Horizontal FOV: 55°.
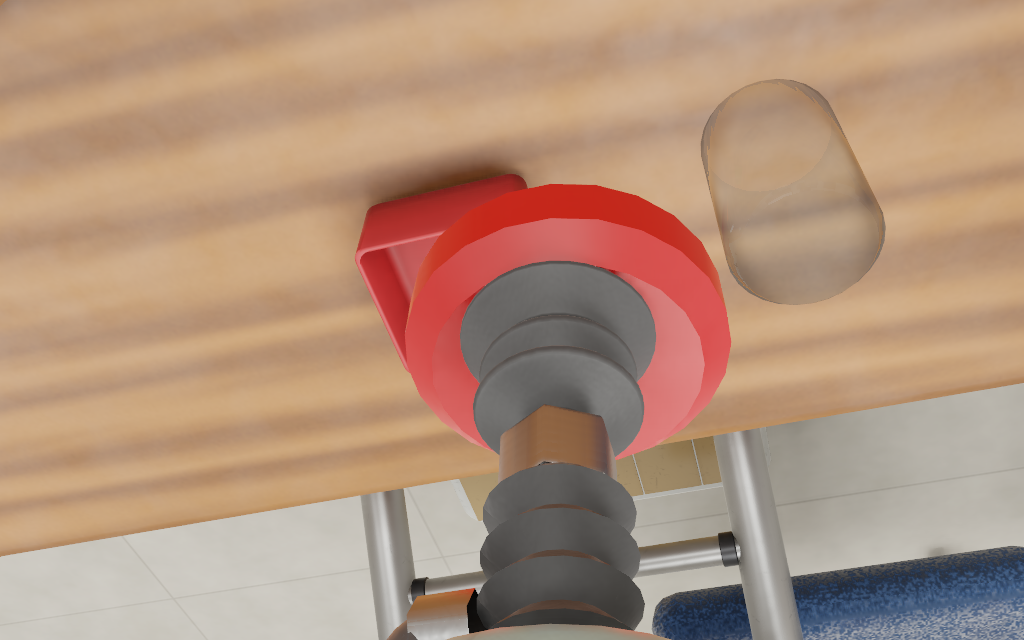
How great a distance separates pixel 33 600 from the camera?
209.5 centimetres

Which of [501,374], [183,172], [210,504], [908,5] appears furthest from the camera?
[210,504]

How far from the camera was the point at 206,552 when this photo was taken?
6.472 ft

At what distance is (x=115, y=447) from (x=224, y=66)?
0.30 meters

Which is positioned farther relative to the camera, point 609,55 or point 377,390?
point 377,390

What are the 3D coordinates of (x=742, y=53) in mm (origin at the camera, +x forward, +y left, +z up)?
(471, -111, 128)

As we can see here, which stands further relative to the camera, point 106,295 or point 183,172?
point 106,295

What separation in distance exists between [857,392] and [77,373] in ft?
1.60

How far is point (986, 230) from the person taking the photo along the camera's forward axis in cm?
53.0

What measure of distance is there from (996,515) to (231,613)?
1.56 m

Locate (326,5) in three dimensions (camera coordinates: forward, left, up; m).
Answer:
(0.462, 0.088, 0.149)

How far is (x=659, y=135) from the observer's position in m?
0.50

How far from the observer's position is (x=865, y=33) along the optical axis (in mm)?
463

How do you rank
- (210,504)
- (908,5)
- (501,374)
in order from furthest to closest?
(210,504) > (908,5) > (501,374)

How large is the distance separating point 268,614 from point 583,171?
5.998 feet

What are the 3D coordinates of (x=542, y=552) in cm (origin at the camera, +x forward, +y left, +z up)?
(9.2, -0.3, -2.2)

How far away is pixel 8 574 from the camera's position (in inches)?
80.27

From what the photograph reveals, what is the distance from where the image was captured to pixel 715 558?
1057mm

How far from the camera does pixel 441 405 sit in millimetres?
134

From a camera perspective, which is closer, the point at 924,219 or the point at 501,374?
the point at 501,374

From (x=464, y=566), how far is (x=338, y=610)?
31.9 centimetres

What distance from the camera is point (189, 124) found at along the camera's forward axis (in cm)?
50.4

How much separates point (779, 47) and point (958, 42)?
84 millimetres
